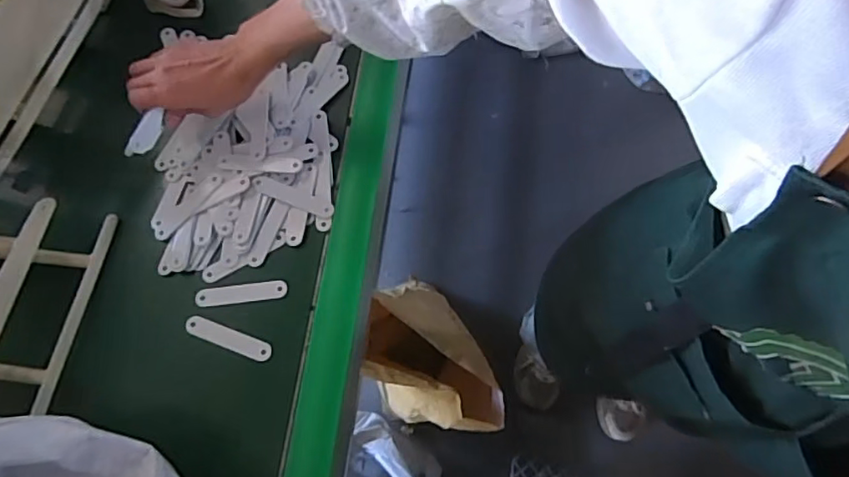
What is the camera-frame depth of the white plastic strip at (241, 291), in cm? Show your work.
Edges: (194, 299), (288, 288)
True span across the view: about 9.2 cm
Span in pixels = sqrt((288 - 194)^2 + (299 - 288)^2) = 95 px
Focal length: about 550 px
Depth = focal length * true span / span in pixels = 550 * 9.2 / 95 = 53.3 cm
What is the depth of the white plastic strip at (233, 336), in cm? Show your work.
Edges: (185, 321), (271, 356)
True span across the view: about 8.8 cm
Span in pixels = sqrt((271 - 185)^2 + (356 - 321)^2) = 93 px
Depth = focal length * true span / span in pixels = 550 * 8.8 / 93 = 52.0 cm
